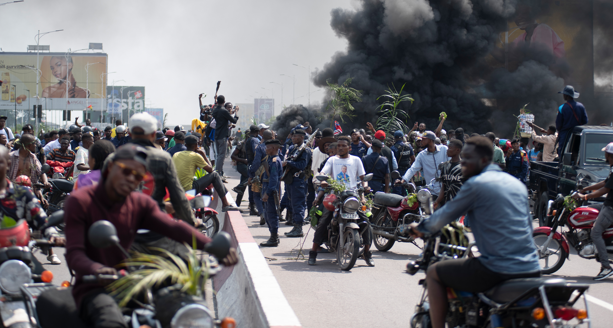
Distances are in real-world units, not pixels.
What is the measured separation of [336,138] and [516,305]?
10.4 meters

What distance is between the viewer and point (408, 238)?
28.5ft

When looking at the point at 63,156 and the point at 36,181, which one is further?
the point at 63,156

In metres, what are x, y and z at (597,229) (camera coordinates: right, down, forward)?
(3.71, 0.84, 7.16)

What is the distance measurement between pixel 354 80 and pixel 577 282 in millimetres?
26421

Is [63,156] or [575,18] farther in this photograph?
[575,18]

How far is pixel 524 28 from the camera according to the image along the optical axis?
41.2m

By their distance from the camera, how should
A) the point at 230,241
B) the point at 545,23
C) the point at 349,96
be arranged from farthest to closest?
the point at 545,23 > the point at 349,96 > the point at 230,241

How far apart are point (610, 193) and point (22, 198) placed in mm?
6674

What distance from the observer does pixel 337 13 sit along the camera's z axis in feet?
119

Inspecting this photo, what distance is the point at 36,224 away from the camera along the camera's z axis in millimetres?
4281

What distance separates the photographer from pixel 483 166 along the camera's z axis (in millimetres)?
3736

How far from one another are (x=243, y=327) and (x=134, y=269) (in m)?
1.95

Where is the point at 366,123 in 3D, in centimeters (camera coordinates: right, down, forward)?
(337, -231, 3164)

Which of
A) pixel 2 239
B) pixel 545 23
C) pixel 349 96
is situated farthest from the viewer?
pixel 545 23

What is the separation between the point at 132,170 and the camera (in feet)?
9.86

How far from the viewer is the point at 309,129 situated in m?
16.9

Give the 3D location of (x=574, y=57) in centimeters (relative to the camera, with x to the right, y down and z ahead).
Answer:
(2022, -802, 4234)

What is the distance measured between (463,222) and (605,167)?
9.33 ft

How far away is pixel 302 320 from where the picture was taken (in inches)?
213

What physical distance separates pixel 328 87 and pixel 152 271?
2740cm

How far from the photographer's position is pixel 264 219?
39.0 feet

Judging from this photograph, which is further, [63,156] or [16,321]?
[63,156]
